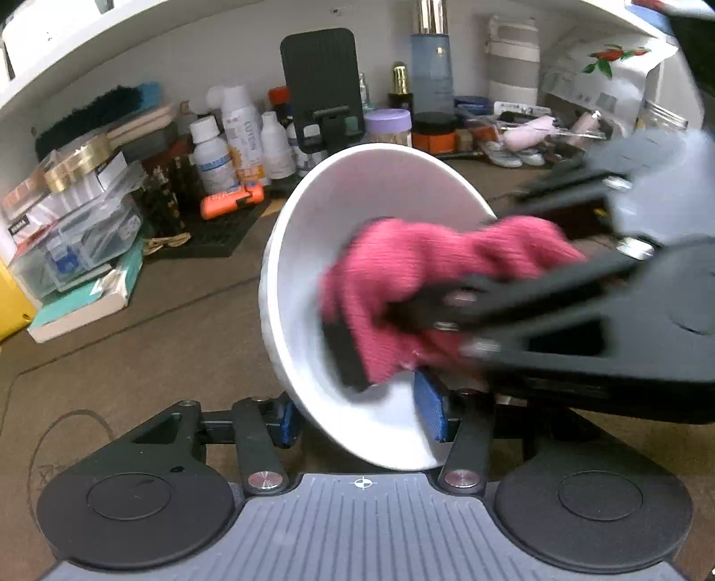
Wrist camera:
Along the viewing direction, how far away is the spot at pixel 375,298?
12.7 centimetres.
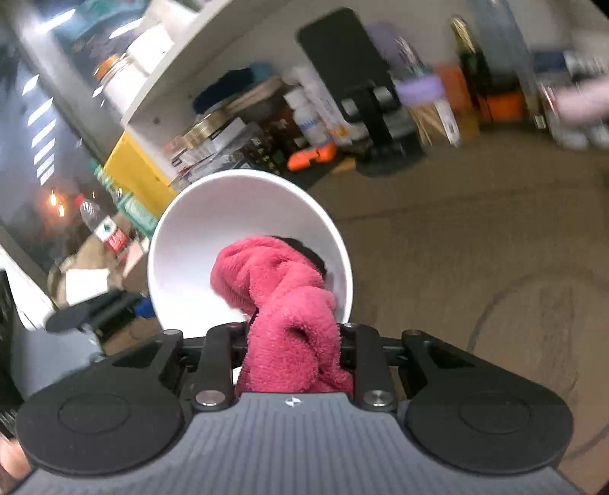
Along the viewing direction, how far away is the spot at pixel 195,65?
38.1 centimetres.
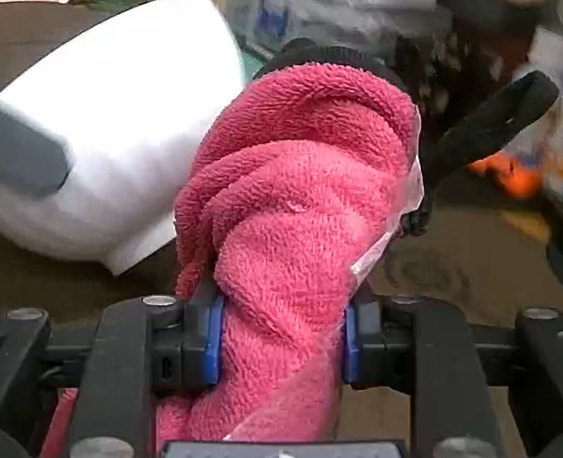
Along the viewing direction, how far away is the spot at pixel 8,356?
7.7 centimetres.
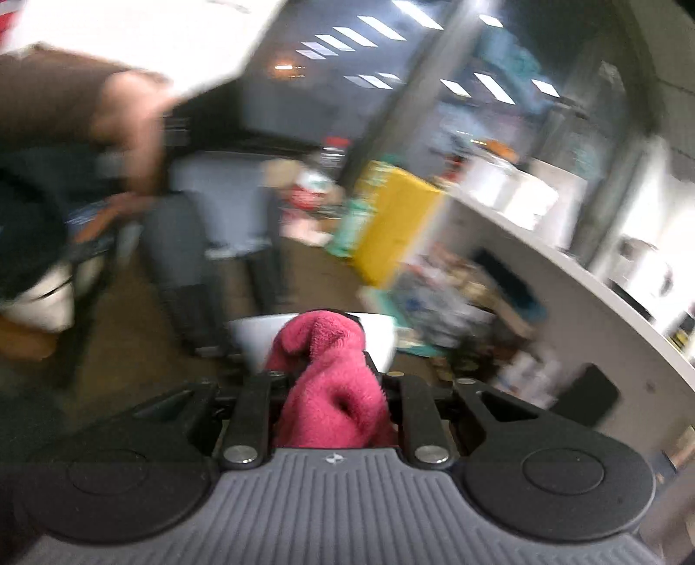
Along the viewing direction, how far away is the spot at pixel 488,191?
48.5 centimetres.
